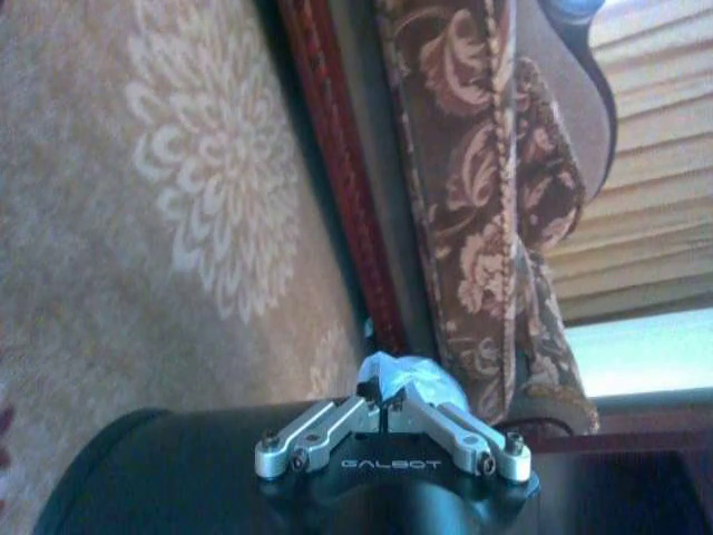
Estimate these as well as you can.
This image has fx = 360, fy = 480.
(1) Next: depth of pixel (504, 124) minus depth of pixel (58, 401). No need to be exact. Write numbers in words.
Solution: Thirty-five centimetres
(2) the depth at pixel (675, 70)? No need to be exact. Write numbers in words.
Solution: One hundred ninety-six centimetres
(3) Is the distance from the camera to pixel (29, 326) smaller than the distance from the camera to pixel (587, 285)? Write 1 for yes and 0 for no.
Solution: 1
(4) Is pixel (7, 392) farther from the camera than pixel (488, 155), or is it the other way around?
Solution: Pixel (488, 155)
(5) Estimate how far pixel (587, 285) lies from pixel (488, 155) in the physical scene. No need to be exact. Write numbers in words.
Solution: Two hundred sixty-five centimetres
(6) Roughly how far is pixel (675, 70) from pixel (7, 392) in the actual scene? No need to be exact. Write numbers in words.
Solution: Two hundred seventy-five centimetres
